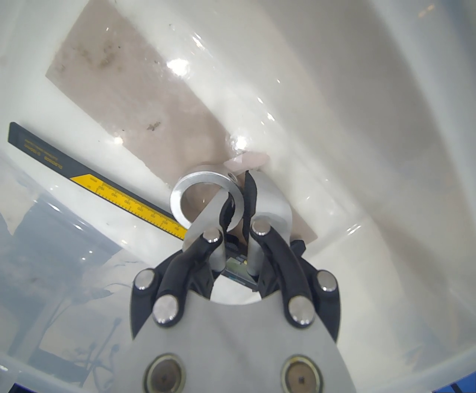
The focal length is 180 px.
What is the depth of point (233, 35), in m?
0.085
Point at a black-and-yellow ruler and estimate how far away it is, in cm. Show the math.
Location: (108, 191)
Edges: (90, 191), (100, 174)
Apparent span = sqrt((100 - 90)^2 + (191 - 174)^2) = 20 px
True span ≈ 1.3 cm
Depth = focal length * true span / apparent span = 180 * 1.3 / 20 = 11.7 cm
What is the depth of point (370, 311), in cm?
19.1
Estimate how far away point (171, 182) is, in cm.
12.0
